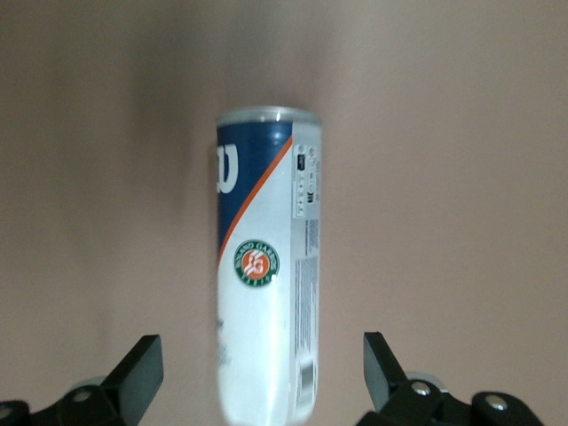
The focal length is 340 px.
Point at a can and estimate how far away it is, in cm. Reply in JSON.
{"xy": [269, 145], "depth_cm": 19.8}
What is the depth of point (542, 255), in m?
0.307
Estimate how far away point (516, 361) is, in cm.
31.8
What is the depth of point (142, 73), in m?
0.255
